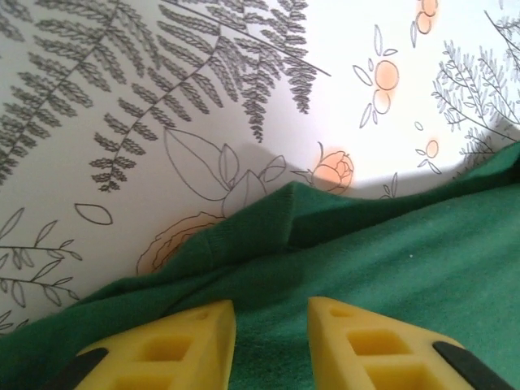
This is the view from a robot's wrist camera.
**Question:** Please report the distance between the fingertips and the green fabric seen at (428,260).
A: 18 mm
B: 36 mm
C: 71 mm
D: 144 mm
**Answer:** C: 71 mm

